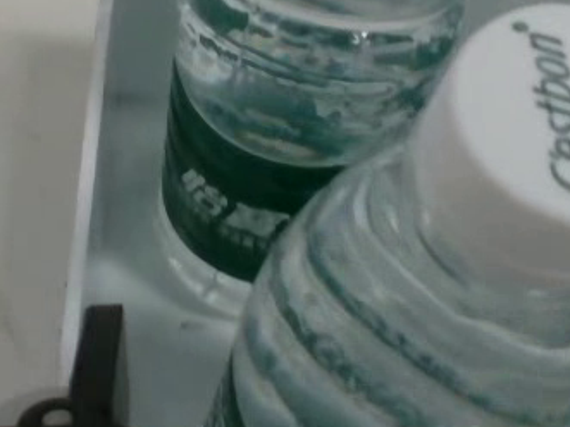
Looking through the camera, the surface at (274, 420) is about 17.6cm away.
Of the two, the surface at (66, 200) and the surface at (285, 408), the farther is the surface at (66, 200).
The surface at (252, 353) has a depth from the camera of 17.9cm.
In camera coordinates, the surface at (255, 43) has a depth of 20.0cm.
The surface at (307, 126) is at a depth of 21.3cm.
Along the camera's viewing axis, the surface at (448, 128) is 12.4cm out.
